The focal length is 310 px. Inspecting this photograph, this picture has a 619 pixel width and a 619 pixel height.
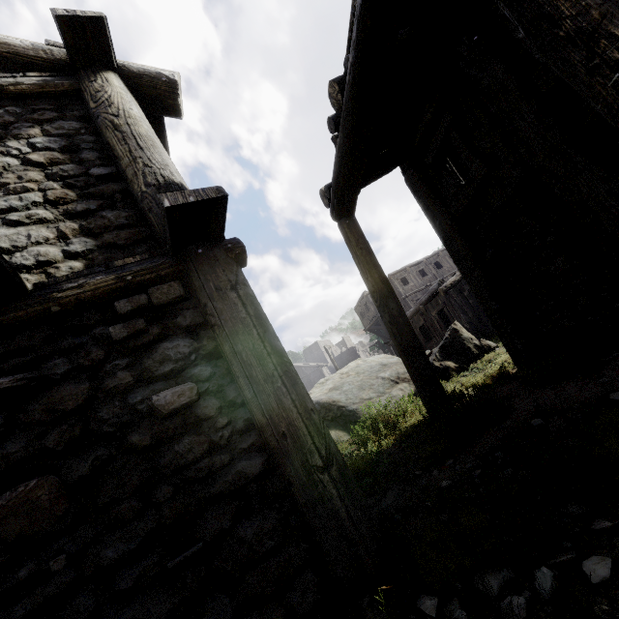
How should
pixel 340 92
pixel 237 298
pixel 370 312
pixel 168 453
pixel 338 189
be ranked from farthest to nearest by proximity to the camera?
1. pixel 370 312
2. pixel 338 189
3. pixel 340 92
4. pixel 237 298
5. pixel 168 453

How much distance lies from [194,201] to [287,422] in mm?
1840

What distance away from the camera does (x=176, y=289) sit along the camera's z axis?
2637 millimetres

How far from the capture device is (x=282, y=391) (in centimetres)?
245

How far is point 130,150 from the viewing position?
10.4 ft

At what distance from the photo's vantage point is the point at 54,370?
7.31ft

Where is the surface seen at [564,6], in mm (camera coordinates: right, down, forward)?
(1390, -1653, 1688)

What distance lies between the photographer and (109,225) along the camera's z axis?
2922mm

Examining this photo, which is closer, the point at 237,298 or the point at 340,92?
the point at 237,298

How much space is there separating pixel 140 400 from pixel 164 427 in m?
0.26

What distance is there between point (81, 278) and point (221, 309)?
115 centimetres

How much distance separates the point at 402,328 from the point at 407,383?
5612 millimetres

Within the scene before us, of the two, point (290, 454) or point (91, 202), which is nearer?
point (290, 454)

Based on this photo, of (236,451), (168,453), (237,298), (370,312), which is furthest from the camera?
(370,312)

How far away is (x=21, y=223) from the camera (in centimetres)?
272

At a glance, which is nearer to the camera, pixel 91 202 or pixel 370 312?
pixel 91 202

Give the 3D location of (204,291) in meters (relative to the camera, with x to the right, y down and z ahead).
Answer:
(-0.91, -0.15, 2.68)

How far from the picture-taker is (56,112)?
3467 mm

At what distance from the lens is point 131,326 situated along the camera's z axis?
8.07 ft

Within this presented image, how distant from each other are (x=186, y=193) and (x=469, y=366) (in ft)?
32.4

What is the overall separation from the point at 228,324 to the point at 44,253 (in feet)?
5.56

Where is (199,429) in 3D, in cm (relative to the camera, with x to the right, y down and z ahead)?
(-82, 90, 230)

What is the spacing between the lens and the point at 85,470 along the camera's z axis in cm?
200
